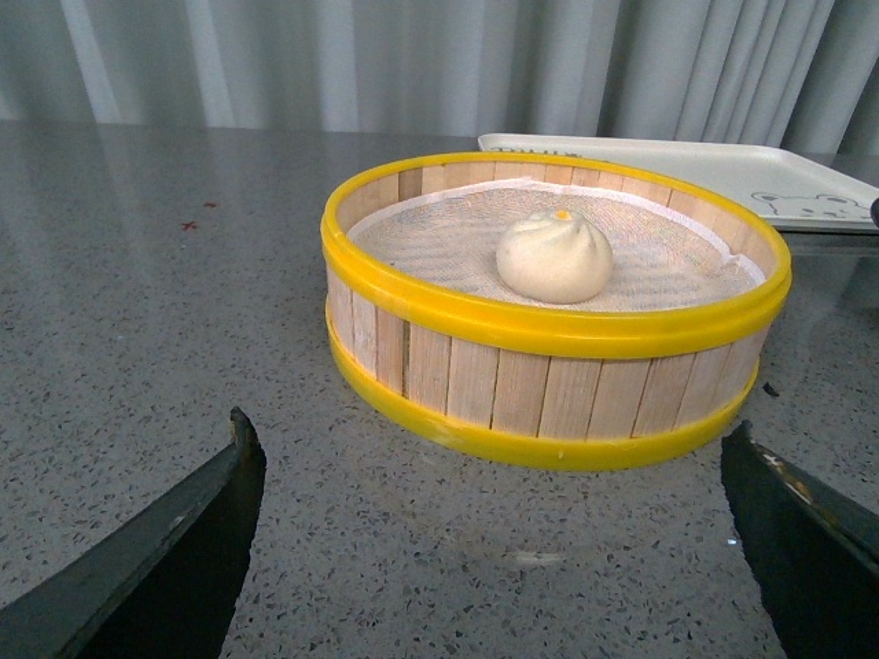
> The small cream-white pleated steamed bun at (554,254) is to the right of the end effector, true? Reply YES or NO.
YES
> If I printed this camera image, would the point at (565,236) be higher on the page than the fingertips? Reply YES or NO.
YES
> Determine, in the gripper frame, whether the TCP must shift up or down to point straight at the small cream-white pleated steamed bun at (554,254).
down
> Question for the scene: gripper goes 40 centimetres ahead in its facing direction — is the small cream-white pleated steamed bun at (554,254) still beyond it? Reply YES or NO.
NO
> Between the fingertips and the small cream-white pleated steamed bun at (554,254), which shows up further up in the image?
the small cream-white pleated steamed bun at (554,254)
